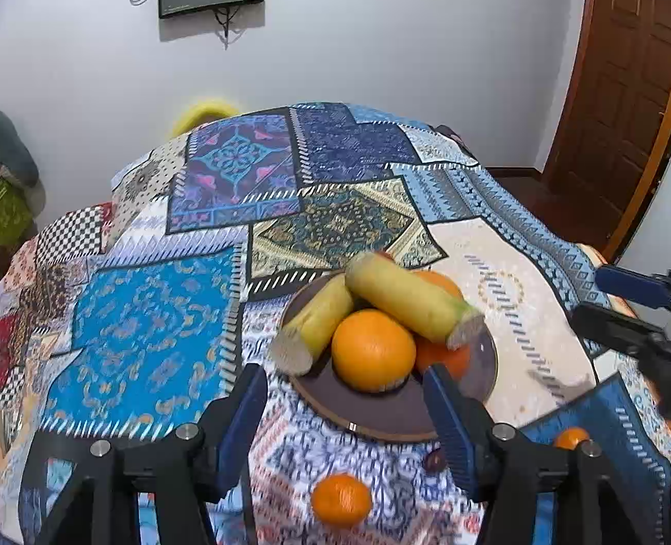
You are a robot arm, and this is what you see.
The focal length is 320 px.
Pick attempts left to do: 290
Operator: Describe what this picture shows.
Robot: Robot grippers reach over a surface covered with a colorful patchwork-patterned cloth, where a dark round plate holds orange fruits and two pale yellow-green cylindrical pieces, with more small orange fruits lying nearby.
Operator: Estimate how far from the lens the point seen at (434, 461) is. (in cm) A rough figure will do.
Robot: ~18cm
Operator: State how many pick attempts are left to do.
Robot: 290 pick attempts
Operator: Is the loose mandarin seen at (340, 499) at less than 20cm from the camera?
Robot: yes
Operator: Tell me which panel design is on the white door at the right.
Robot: The door is brown, with raised rectangular panels.
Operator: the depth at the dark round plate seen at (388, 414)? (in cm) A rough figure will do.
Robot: ~22cm
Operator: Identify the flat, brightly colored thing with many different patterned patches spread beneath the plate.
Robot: It is a patchwork-patterned cloth.
